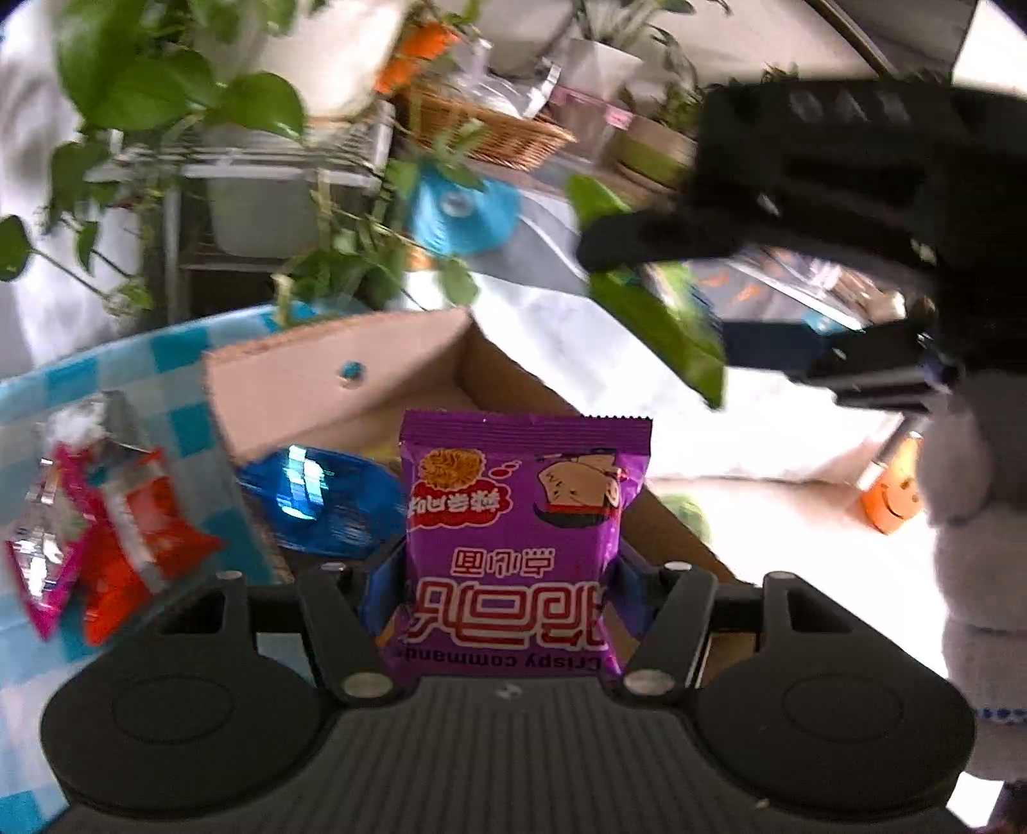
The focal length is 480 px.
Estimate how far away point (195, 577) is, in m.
0.208
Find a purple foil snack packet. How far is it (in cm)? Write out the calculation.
Position in the image: (517, 546)
Edge pixels: (406, 539), (616, 554)
Apparent size = sqrt((616 - 406)**2 + (554 - 539)**2) = 211 px
Physical size ~ 5.4 cm
Distance from the camera = focal length * physical size / apparent size = 480 * 5.4 / 211 = 12.3 cm
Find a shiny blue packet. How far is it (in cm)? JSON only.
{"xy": [320, 501], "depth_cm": 19.3}
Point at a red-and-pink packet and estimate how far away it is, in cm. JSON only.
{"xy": [108, 513], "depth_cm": 18.3}
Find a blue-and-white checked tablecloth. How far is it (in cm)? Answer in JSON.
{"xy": [96, 379], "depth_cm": 28.3}
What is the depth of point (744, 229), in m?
0.081
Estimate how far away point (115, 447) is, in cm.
23.0
